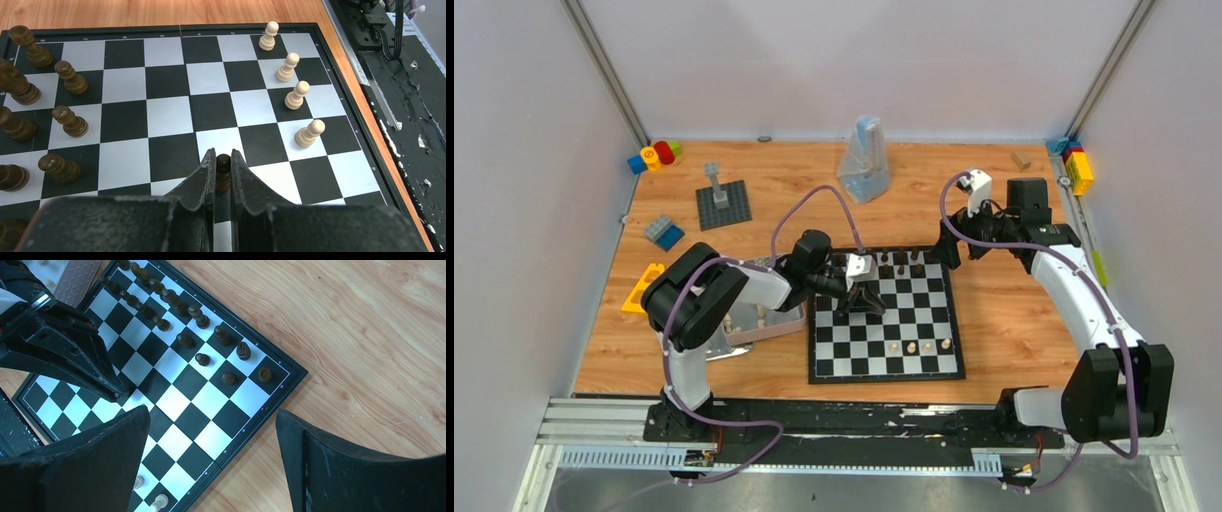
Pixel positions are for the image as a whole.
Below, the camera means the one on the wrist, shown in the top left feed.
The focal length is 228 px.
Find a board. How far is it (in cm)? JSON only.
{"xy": [168, 110], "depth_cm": 19.0}
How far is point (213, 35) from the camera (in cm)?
23.6
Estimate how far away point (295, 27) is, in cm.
25.7
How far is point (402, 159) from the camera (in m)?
0.225
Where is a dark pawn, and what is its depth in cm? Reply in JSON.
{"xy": [223, 169], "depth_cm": 14.0}
